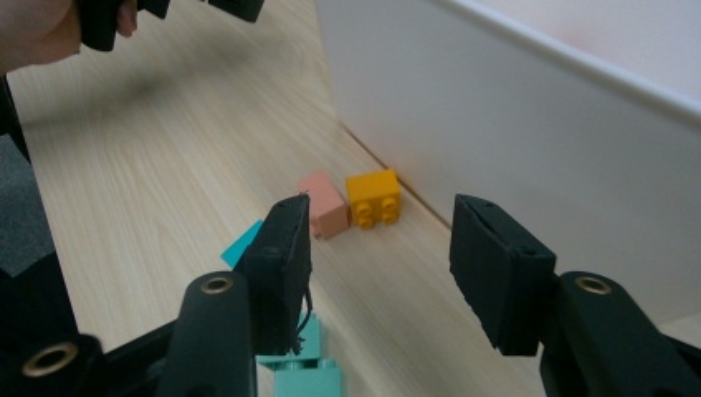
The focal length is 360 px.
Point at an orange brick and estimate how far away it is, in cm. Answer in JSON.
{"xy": [374, 199], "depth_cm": 21.9}
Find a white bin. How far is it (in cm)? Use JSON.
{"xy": [538, 149], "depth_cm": 12.8}
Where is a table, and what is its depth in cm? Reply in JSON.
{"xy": [166, 166], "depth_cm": 28.8}
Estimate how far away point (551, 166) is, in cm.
12.7
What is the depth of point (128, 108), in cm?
33.2
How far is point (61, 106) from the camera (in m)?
0.34
